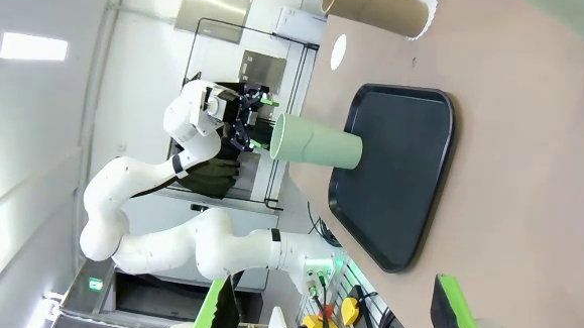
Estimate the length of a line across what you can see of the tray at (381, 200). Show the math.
Actual span ≈ 26.5 cm
Edges: (367, 253), (412, 88)
Span in the image = √((412 - 367)² + (253 - 88)²) = 171 px
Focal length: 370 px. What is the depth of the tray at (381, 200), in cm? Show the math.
Depth = focal length · actual span / span in the image = 370 · 26.5 / 171 = 57.3 cm
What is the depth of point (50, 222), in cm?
296.6
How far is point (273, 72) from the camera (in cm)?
416.9
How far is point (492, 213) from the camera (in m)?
0.36
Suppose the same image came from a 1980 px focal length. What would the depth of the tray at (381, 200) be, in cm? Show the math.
Depth = focal length · actual span / span in the image = 1980 · 26.5 / 171 = 306.8 cm
